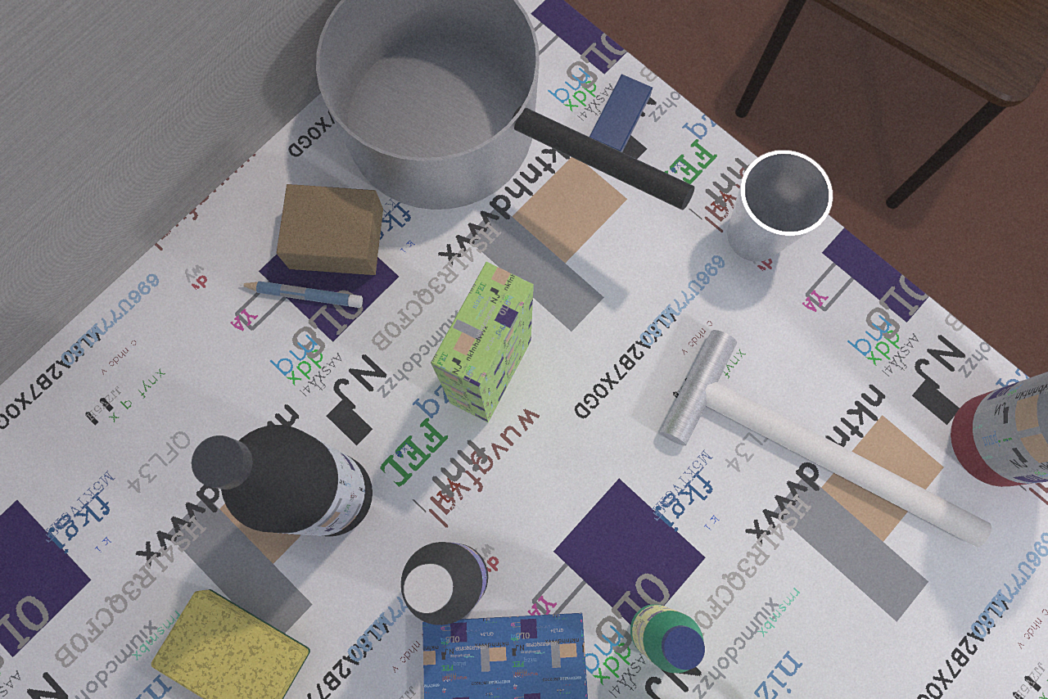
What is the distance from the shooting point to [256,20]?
72.4 cm

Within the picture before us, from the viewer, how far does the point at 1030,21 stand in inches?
55.46

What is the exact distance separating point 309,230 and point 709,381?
39.7 centimetres

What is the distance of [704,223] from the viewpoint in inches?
33.25

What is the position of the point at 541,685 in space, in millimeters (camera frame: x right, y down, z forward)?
(15, 292, 734)

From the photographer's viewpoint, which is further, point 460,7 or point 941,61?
point 941,61

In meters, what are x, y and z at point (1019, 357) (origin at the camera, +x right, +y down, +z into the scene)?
(1.024, 0.016, 1.749)

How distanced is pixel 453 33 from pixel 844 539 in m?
0.63

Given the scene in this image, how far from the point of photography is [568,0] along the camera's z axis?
1940 millimetres

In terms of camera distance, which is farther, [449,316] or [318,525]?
[449,316]

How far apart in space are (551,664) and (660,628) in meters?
0.13

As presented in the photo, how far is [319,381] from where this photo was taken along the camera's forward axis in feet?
2.65

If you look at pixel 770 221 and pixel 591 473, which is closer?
pixel 591 473

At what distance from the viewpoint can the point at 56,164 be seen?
662 millimetres

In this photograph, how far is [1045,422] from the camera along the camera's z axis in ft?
2.14

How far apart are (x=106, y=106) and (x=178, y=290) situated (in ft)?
0.70

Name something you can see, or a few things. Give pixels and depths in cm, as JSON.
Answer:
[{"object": "marker", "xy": [304, 294], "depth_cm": 81.5}, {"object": "box", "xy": [485, 341], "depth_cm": 63.0}]

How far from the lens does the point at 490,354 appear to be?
0.63 m
